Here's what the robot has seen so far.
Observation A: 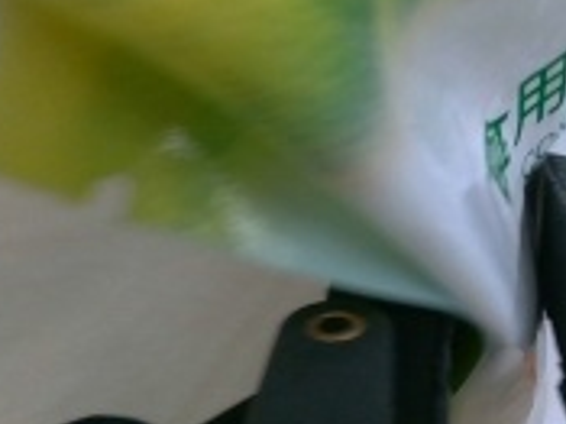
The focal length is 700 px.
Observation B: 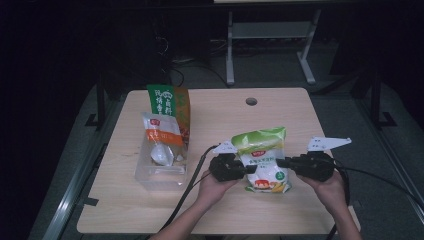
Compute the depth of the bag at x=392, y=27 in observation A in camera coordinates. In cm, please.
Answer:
6.8
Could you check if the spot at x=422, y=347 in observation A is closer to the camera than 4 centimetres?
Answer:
No.
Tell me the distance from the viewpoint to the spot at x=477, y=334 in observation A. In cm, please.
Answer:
8.6
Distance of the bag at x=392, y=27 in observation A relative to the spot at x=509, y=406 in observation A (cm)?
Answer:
5.4
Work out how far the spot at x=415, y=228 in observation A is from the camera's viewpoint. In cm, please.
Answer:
7.5
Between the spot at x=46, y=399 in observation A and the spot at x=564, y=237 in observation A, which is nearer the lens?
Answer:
spot at x=564, y=237 in observation A
